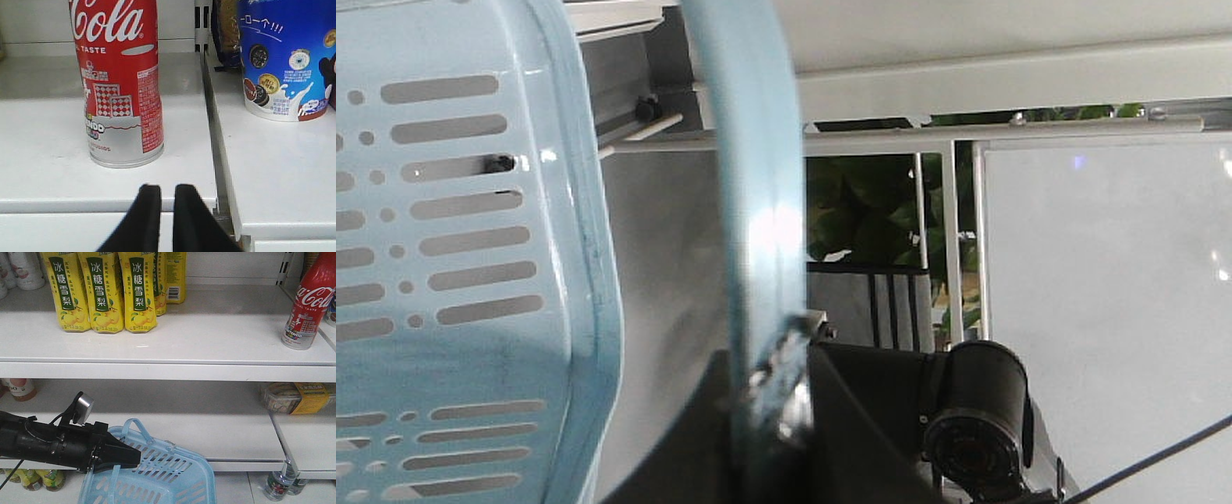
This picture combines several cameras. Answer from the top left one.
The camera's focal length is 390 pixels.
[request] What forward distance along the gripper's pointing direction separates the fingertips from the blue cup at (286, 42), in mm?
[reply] Approximately 172 mm.
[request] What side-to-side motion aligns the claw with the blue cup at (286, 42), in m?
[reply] Right: 0.085 m.
